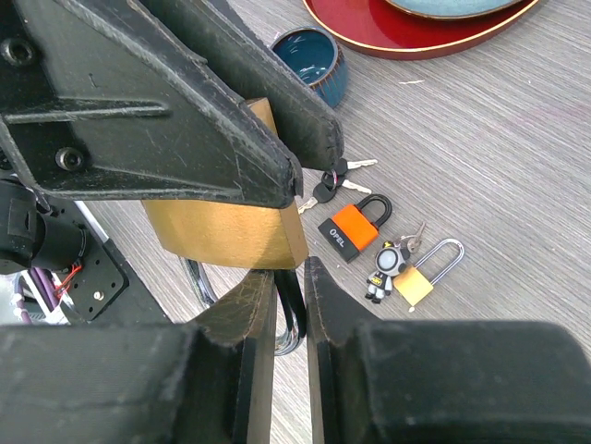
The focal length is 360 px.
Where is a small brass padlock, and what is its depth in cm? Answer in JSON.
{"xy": [411, 284], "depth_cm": 32.7}
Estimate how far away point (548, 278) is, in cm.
30.8
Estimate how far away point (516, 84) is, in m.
0.355
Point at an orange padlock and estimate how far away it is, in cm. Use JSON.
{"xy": [349, 231], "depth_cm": 34.6}
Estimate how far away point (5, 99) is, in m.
0.092
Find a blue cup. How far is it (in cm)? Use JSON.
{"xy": [310, 51], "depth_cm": 39.0}
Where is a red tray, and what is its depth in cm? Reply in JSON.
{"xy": [370, 27], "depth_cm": 41.4}
